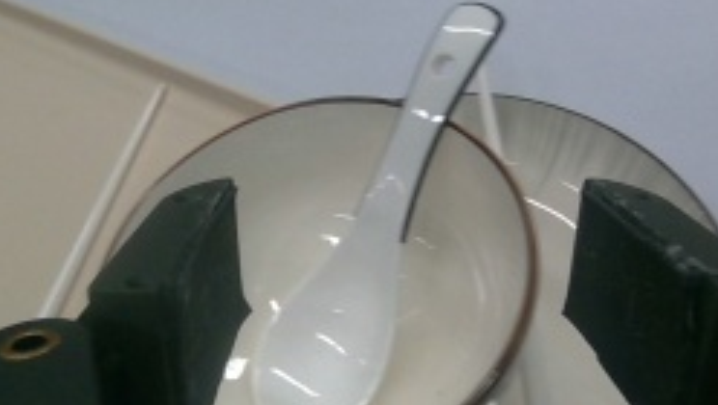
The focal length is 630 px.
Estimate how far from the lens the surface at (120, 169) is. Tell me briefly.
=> The surface at (120, 169) sits 11.9 in from the camera.
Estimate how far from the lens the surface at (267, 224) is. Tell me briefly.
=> The surface at (267, 224) sits 7.9 in from the camera.
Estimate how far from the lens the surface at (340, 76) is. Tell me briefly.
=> The surface at (340, 76) sits 12.5 in from the camera.
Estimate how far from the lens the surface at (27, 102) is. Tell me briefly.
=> The surface at (27, 102) sits 14.0 in from the camera.
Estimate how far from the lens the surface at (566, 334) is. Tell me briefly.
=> The surface at (566, 334) sits 7.9 in from the camera.
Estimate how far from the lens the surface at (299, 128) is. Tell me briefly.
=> The surface at (299, 128) sits 7.7 in from the camera.
